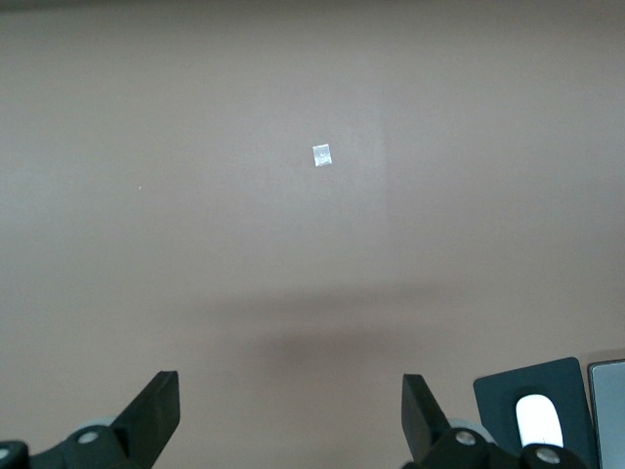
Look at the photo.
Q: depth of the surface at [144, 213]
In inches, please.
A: 22.5
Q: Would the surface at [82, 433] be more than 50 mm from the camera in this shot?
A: yes
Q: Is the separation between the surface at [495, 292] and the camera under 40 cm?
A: no
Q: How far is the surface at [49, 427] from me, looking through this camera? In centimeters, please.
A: 59.7
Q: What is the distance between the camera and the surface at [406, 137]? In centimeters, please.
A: 55.2
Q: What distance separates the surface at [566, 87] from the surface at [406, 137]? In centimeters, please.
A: 23.9
